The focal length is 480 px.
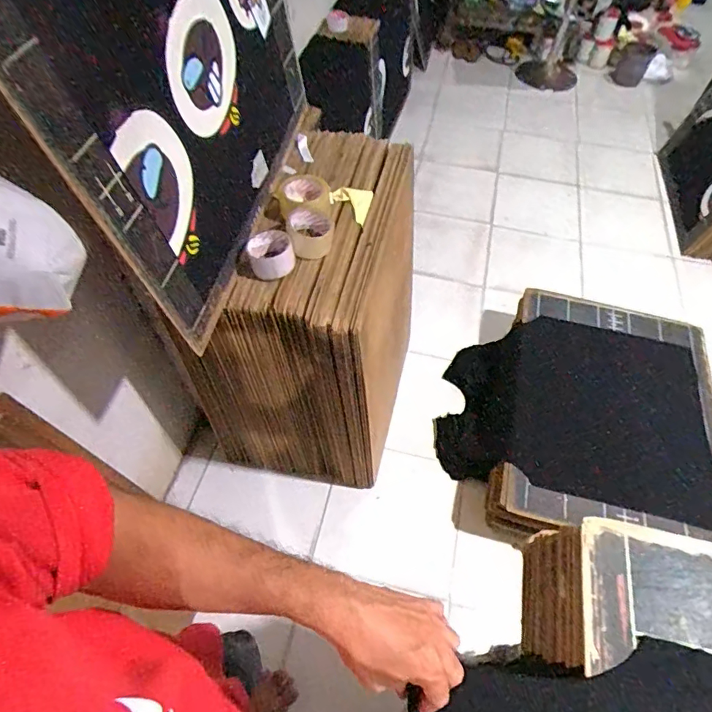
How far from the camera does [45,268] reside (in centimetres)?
56.0

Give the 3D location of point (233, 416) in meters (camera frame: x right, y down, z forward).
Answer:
(-0.330, 0.163, 1.294)

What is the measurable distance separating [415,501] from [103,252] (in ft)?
3.821

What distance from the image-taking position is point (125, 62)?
0.561 meters

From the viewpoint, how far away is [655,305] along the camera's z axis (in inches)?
81.14

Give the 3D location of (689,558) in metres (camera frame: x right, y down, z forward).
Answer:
(0.361, 0.219, 0.517)

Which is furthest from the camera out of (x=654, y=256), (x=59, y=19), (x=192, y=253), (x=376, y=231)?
(x=654, y=256)

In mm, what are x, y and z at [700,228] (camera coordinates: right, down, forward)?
(1510, -557, 2097)

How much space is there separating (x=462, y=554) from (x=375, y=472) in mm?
346

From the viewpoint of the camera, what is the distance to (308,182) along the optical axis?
1021mm

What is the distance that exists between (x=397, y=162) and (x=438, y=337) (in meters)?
0.818

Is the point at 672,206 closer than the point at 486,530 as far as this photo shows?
No

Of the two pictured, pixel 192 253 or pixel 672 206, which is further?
pixel 672 206

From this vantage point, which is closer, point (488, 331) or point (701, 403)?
point (701, 403)

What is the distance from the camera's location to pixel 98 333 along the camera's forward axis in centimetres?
100.5

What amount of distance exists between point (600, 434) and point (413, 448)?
59.3 centimetres

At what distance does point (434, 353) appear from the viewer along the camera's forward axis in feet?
5.851

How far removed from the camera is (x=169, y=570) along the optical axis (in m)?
0.389

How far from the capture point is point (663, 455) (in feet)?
4.679

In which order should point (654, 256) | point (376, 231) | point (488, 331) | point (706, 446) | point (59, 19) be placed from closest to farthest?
point (59, 19)
point (376, 231)
point (706, 446)
point (488, 331)
point (654, 256)

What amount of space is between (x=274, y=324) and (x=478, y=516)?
0.929m

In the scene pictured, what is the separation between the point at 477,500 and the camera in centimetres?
147.1

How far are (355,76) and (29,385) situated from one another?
5.890 ft
